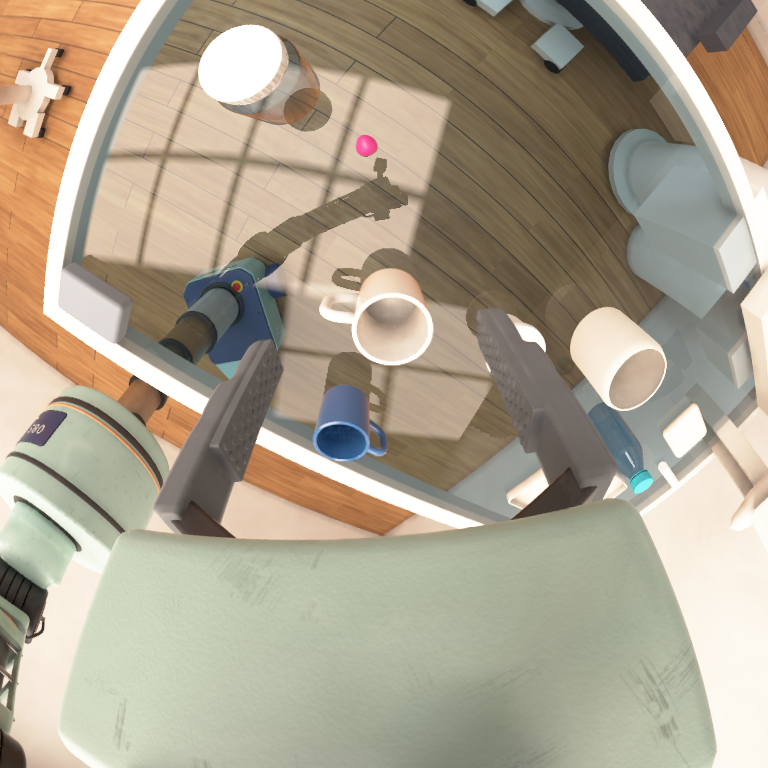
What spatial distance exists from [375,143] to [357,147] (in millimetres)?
18

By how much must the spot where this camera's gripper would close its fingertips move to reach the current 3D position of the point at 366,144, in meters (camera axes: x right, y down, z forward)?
(-0.013, -0.210, 0.137)

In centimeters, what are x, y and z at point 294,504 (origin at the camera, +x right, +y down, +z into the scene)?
(-66.7, 89.8, 239.0)

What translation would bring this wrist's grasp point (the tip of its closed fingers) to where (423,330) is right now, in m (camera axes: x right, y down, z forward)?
(0.043, -0.036, 0.207)

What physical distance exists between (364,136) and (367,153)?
0.018m

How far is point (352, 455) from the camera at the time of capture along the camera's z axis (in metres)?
0.435

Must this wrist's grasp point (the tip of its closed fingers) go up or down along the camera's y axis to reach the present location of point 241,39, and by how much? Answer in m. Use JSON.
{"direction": "up", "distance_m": 0.215}

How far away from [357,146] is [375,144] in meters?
0.017

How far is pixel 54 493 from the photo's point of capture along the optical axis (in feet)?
1.126

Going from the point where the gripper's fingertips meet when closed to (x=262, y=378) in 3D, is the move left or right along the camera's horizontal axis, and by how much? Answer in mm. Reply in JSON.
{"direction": "left", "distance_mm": 41}

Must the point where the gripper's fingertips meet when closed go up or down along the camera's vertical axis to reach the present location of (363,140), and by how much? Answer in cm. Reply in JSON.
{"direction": "up", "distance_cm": 21.4}

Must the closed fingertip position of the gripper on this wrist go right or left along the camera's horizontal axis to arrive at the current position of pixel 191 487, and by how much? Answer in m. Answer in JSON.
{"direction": "left", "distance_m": 0.044}

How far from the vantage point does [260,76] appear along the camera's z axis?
152 mm

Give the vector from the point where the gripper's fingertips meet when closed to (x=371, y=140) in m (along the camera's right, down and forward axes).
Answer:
(-0.009, -0.216, 0.137)

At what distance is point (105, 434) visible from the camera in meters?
0.478

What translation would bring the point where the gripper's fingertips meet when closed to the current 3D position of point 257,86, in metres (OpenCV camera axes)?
(-0.081, -0.181, 0.023)

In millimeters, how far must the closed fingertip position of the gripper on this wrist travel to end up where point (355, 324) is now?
184

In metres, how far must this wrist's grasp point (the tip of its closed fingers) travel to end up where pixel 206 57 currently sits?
0.241

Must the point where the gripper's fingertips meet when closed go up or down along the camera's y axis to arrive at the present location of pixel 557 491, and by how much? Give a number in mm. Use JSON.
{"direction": "down", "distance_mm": 39}

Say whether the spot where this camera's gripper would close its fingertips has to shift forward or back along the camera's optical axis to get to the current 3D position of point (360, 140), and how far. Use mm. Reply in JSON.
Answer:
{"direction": "forward", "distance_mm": 136}
